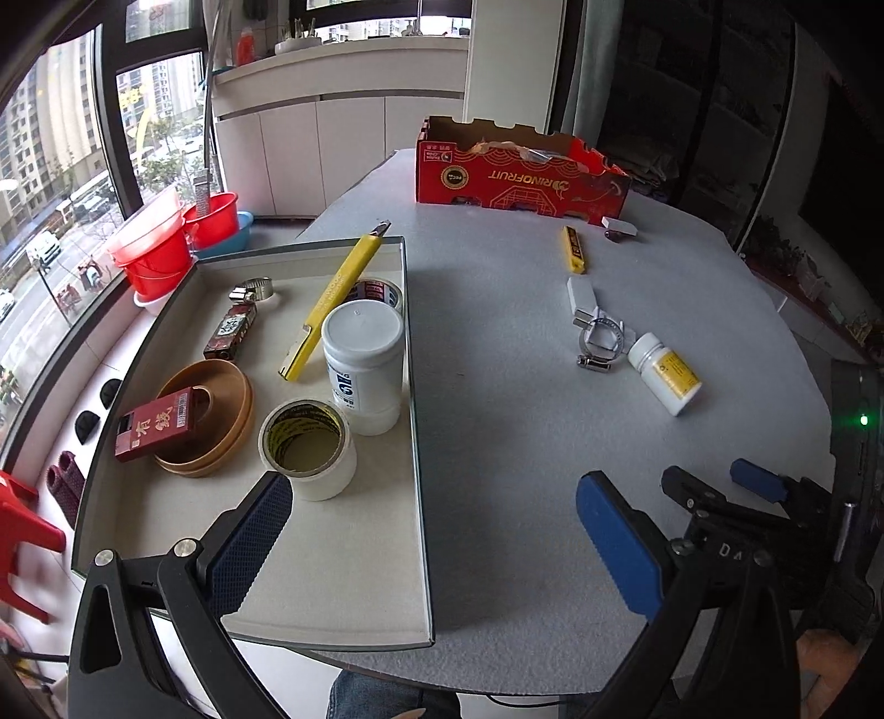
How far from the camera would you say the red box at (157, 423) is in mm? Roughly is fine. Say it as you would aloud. One hundred fifty-two millimetres
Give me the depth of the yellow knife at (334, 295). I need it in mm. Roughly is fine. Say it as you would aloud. Two hundred six millimetres
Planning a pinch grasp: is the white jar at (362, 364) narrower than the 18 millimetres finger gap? No
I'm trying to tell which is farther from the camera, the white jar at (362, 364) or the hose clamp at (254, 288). The hose clamp
